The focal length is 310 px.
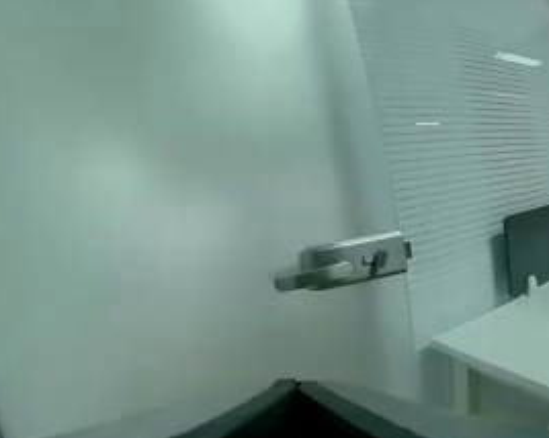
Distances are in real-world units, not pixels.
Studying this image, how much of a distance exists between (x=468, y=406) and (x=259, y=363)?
1.639ft

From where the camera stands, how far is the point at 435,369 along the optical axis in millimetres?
638

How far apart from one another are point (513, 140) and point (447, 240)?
41.0cm

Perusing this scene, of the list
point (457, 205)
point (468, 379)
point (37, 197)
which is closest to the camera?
point (37, 197)

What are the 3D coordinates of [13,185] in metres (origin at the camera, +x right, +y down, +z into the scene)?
(-0.440, -0.061, 0.436)

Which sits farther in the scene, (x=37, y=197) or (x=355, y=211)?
(x=355, y=211)

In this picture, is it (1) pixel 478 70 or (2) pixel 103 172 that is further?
(1) pixel 478 70

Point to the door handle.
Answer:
[343, 263]

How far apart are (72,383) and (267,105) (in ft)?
2.022

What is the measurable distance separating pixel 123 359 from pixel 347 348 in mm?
426

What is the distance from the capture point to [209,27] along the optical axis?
1.780 ft

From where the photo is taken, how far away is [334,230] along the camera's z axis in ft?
1.956

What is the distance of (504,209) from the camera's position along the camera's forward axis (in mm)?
726

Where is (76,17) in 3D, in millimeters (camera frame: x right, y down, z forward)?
(-371, -380, 472)

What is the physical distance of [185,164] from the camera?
20.57 inches

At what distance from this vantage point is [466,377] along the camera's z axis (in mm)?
560

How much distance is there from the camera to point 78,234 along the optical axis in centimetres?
46.7

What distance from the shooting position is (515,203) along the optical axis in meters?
0.740
